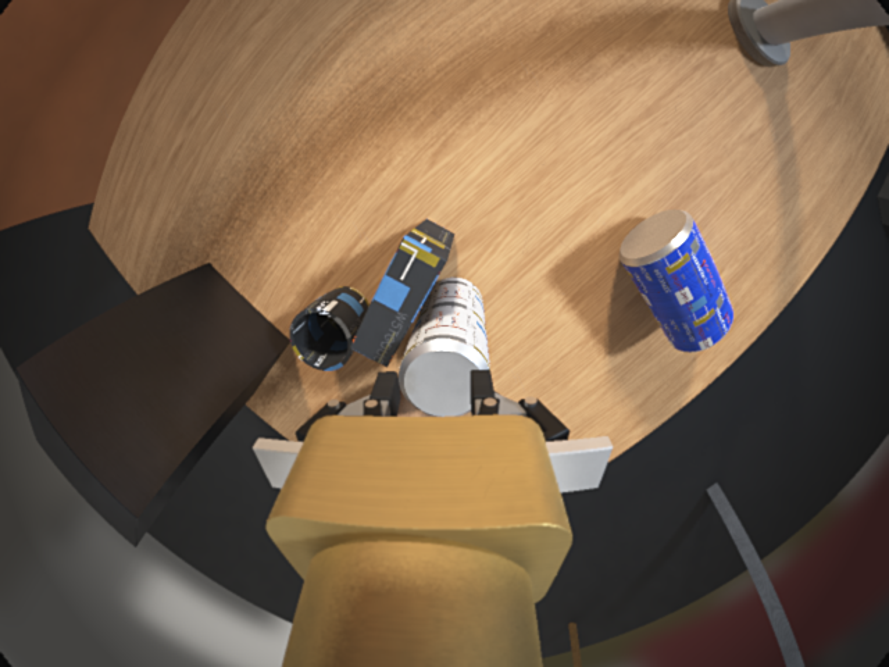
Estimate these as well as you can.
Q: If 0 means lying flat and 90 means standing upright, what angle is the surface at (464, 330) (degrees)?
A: 90
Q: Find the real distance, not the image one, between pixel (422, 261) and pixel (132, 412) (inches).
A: 8.7
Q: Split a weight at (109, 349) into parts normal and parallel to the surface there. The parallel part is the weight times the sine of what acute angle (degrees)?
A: 90
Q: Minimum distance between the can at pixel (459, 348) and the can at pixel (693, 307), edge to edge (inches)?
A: 4.8
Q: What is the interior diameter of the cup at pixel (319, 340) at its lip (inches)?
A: 1.9
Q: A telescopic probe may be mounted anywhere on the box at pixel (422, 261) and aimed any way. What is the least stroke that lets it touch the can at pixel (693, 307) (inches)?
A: 5.5
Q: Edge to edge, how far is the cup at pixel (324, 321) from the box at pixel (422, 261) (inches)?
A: 0.6
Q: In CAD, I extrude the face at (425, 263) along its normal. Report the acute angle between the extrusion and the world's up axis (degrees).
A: 0
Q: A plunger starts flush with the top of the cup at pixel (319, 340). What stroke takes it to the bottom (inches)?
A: 2.6
